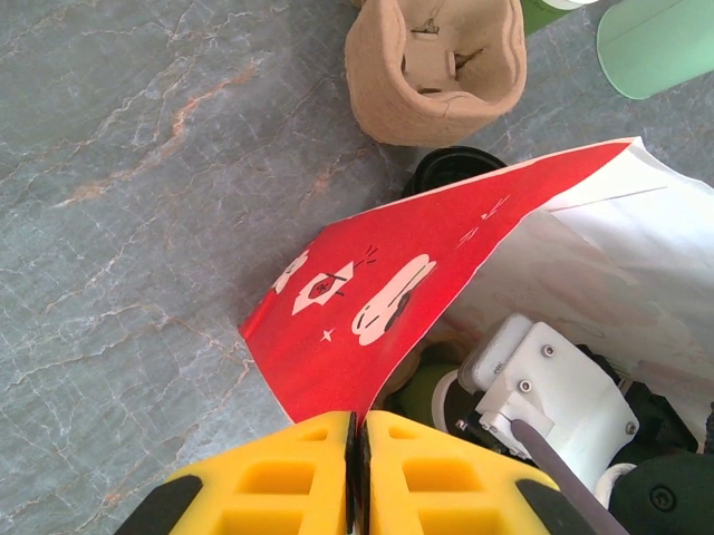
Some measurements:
[request] What is the depth value of the surface at (497, 404)?
(A) 30.1 cm
(B) 19.4 cm
[reply] B
[request] the depth at the surface at (121, 262)?
(A) 30.3 cm
(B) 47.1 cm
(C) 73.2 cm
[reply] A
[request] distance camera the surface at (193, 241)
(A) 49.6 cm
(B) 77.2 cm
(C) 31.9 cm
[reply] C
[request] How far is the surface at (241, 186) from me, looking through this camera?
(A) 33.2 cm
(B) 63.3 cm
[reply] A
[request] Checking: how far is the surface at (261, 386) from my camera right now?
(A) 18.8 cm
(B) 59.0 cm
(C) 10.6 cm
(D) 33.3 cm
[reply] D
[request] i need the depth for the surface at (235, 385)
(A) 57.4 cm
(B) 32.7 cm
[reply] B
